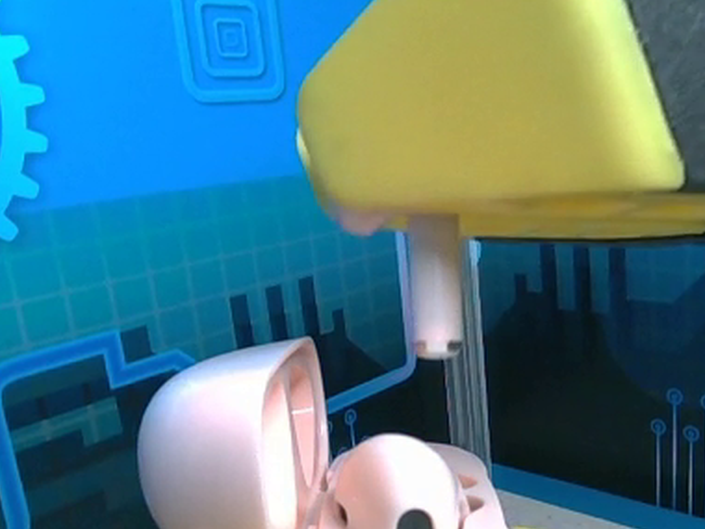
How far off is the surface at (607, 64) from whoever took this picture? 2.4 in.
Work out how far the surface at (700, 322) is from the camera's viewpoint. 28.1 in.
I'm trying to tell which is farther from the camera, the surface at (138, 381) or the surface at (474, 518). The surface at (138, 381).
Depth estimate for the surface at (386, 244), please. 33.5 in.
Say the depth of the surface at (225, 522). 2.5 in.
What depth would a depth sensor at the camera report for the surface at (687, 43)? 2.4 in.
